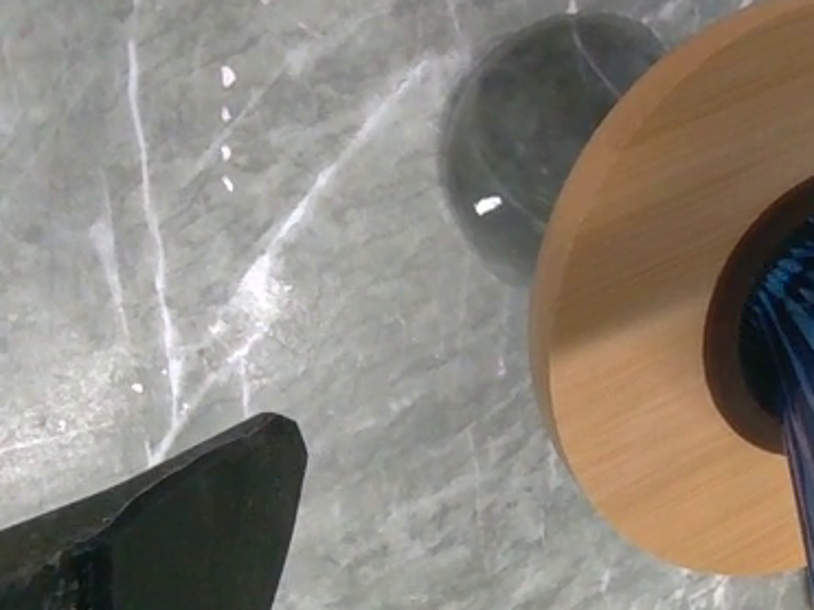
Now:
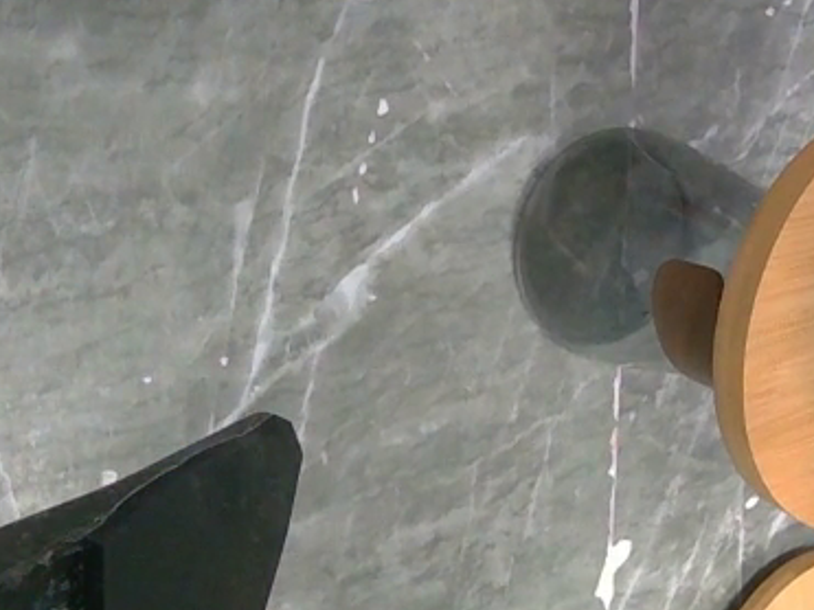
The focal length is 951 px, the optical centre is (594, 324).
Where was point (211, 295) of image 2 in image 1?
[98, 326]
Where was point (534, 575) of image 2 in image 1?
[573, 523]
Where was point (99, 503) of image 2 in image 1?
on the gripper
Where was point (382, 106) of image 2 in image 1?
[227, 75]
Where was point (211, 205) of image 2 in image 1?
[61, 235]
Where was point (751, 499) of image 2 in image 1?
out of view
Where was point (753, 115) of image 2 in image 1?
out of view
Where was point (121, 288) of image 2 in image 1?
out of view
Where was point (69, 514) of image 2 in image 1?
on the gripper
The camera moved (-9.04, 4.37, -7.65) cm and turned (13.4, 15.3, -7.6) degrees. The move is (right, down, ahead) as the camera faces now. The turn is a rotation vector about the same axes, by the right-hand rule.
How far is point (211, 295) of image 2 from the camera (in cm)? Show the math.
In image 1: (98, 326)
Lens distortion: small
Without the rotation = (98, 326) rotated by (-13.4, -15.3, 7.6) degrees = (-317, 476)
Shift in x = -317 - 211 = -528 px
Pixels from centre = -317 - 594 = -911 px
Depth = (focal length · move right - pixels from centre · move ahead) / shift = (951 · (-9.04) - (-911) · (-7.65)) / (-528) = (-8597.04 - 6969.15) / (-528) = -15566.19 / (-528) = 29.5 cm
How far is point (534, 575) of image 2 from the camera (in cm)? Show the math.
In image 1: (573, 523)
Lens distortion: small
Without the rotation = (573, 523) rotated by (-13.4, -15.3, 7.6) degrees = (251, 766)
Shift in x = 251 - 534 = -283 px
Pixels from centre = 251 - 594 = -343 px
Depth = (focal length · move right - pixels from centre · move ahead) / shift = (951 · (-9.04) - (-343) · (-7.65)) / (-283) = (-8597.04 - 2623.95) / (-283) = -11220.99 / (-283) = 39.7 cm
